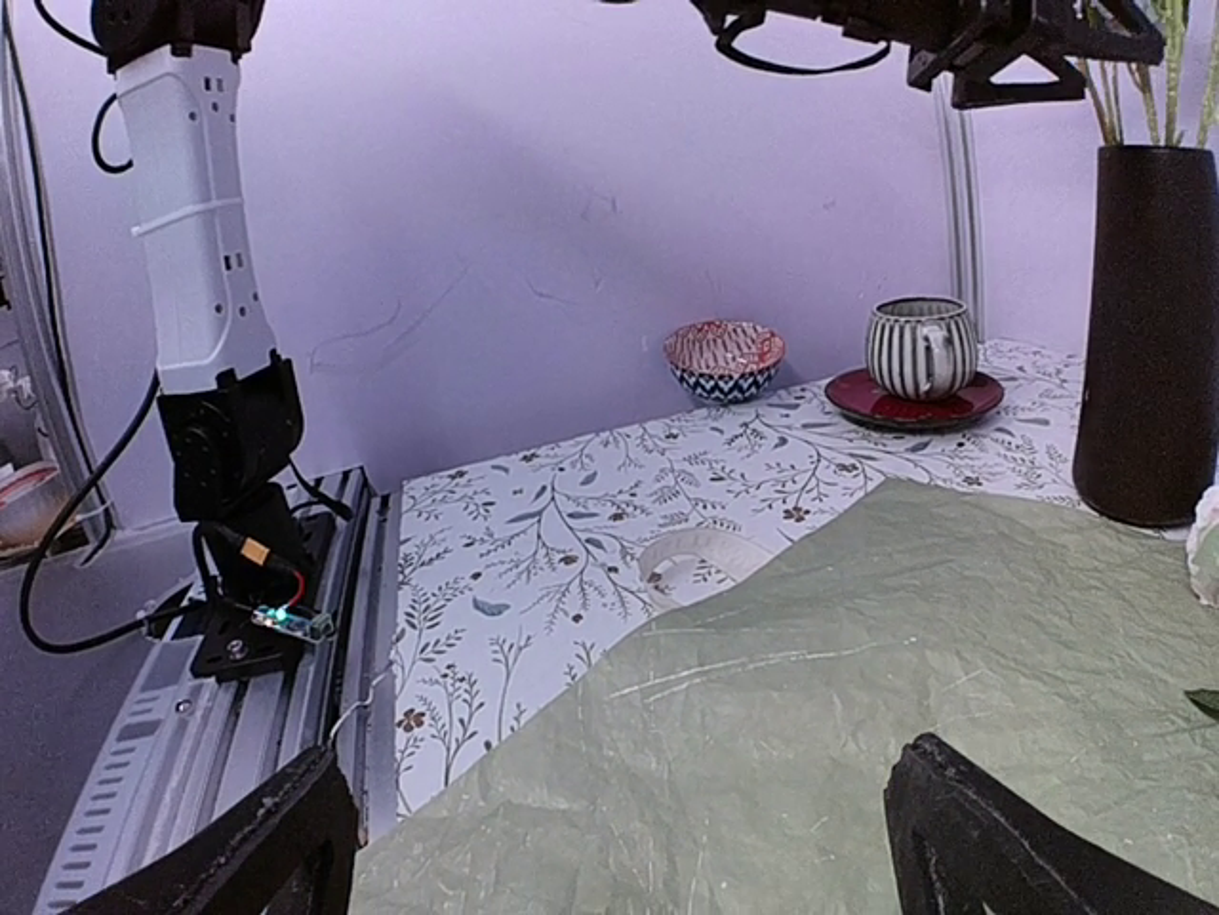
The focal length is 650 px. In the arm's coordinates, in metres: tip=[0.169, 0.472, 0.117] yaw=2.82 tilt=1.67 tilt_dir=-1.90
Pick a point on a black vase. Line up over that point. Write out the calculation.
Black vase: at (1149, 414)
Where the gripper would land: below the image
Gap right in the image ≈ 0.288 m
Gap up in the image ≈ 0.191 m
Image right, in the arm's axes = (cos(yaw), sin(yaw)) = (cos(2.82), sin(2.82)) = (-0.949, 0.316)
Image up, in the arm's axes = (-sin(yaw), cos(yaw)) = (-0.316, -0.949)
Move = gap right × image right + gap up × image up = 0.288 × (-0.949, 0.316) + 0.191 × (-0.316, -0.949) = (-0.334, -0.090) m
Target = tip + move = (0.169, 0.472) + (-0.334, -0.090) = (-0.165, 0.382) m
Length of the move = √((-0.334)² + (-0.090)²) = 0.346 m
Lined up before moving (within 0.02 m)? 0.346 ≥ 0.02, so no
